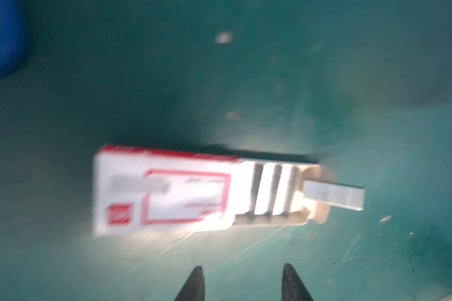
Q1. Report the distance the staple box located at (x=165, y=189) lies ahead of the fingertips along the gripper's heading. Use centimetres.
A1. approx. 2.8 centimetres

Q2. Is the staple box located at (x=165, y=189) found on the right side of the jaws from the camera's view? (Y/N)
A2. N

